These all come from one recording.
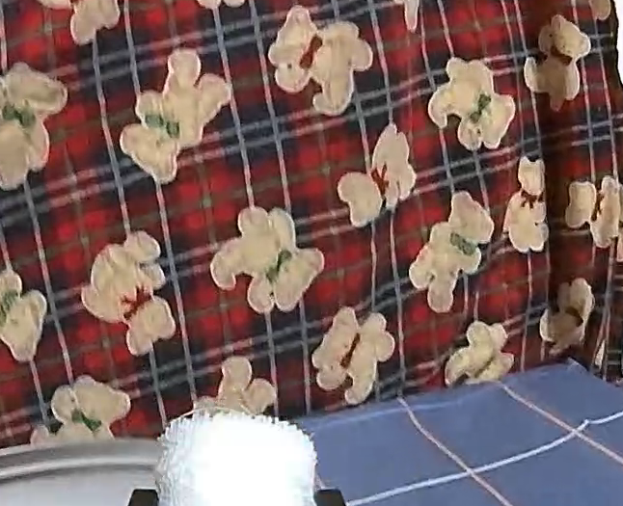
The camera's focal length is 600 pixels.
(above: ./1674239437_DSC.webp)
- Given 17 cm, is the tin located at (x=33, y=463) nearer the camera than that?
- Nope
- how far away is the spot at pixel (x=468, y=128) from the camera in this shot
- 44.3 cm
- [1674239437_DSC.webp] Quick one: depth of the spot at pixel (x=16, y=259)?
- 34.7 cm
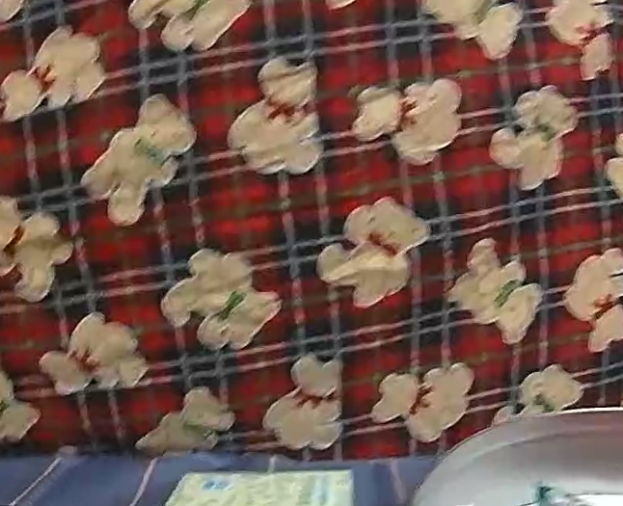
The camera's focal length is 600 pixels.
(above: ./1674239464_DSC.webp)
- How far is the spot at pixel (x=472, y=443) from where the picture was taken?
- 29.1 cm
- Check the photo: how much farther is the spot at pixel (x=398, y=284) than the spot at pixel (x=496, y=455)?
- 10.5 cm
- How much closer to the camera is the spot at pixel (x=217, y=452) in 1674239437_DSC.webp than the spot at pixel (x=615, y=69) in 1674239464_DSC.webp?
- 31.0 cm
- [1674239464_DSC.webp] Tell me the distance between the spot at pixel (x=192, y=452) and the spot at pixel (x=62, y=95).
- 28.0 cm
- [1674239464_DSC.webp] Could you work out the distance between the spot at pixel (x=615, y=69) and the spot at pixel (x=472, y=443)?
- 31.9 cm
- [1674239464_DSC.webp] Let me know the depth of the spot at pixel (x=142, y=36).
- 37.3 cm
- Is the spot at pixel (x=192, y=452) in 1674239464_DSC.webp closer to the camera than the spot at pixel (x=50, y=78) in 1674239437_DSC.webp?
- Nope
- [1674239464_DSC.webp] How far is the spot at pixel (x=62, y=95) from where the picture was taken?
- 37.2 cm
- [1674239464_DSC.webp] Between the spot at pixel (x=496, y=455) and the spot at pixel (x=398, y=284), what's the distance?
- 14.4 cm
